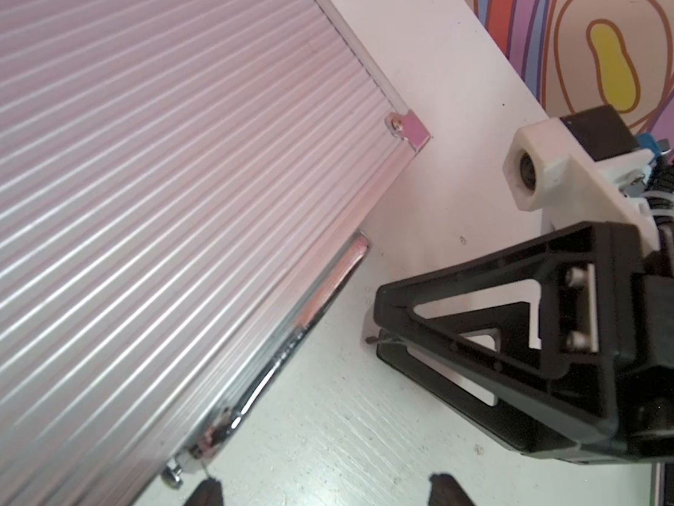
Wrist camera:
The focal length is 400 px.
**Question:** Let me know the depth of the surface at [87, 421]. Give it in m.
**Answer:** around 0.086 m

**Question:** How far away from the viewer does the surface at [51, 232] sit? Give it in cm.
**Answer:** around 9.4 cm

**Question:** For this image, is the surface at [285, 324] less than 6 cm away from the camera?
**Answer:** no

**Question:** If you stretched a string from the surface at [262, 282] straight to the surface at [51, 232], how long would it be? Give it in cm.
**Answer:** around 5.5 cm

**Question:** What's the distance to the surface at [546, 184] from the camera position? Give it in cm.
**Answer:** around 20.7 cm

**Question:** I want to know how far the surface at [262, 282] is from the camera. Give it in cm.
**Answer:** around 12.1 cm

